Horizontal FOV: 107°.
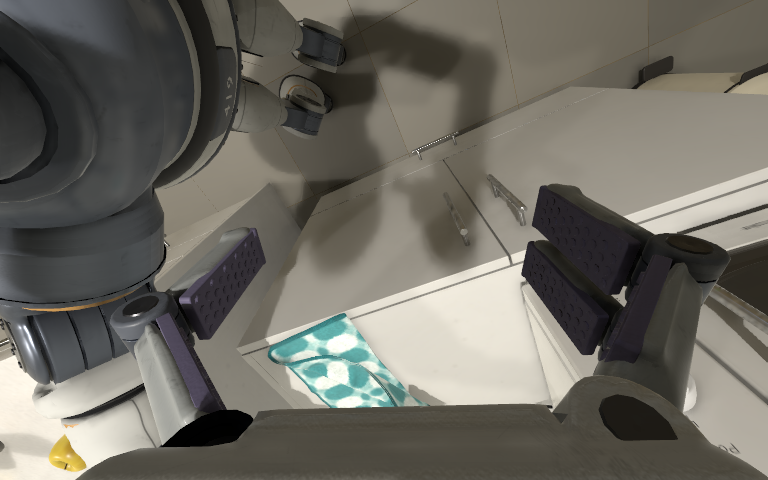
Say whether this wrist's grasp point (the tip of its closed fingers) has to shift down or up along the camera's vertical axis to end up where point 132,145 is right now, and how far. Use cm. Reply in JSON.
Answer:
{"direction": "up", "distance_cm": 5.7}

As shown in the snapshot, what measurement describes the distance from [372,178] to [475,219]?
24.68 inches

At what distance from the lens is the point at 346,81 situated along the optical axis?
1068 millimetres

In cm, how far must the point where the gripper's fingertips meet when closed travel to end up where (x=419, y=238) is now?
44.9

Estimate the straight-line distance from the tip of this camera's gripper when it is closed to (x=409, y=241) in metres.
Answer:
0.453

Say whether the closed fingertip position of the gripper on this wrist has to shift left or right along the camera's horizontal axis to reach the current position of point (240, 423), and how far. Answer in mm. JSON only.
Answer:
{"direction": "left", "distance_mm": 30}

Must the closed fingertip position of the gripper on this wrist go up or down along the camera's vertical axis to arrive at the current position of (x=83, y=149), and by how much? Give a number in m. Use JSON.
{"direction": "up", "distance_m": 0.047}

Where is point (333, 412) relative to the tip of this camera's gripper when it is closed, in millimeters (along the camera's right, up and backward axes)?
(-12, -26, 88)

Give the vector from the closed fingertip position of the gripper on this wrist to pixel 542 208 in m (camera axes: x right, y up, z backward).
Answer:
(0.060, 0.012, 0.014)

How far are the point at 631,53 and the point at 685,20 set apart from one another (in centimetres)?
17.0

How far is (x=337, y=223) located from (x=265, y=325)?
37.8 cm

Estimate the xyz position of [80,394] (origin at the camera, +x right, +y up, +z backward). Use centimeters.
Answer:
(-26.7, -13.6, -25.3)

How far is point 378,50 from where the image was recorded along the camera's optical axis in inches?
40.17

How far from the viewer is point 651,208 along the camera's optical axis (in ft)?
1.260

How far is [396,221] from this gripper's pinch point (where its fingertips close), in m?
0.558

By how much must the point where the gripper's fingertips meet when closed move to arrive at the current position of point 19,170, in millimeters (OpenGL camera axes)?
(-185, 34, -12)

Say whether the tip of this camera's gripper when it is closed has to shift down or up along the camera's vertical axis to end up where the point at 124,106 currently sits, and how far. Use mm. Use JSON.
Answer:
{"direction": "up", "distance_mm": 75}

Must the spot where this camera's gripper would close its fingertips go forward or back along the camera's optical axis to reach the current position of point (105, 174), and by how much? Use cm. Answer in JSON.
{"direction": "forward", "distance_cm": 4.3}

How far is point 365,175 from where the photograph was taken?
1.241 m

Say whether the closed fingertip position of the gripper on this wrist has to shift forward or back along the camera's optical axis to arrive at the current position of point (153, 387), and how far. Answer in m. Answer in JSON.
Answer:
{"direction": "back", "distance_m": 0.065}
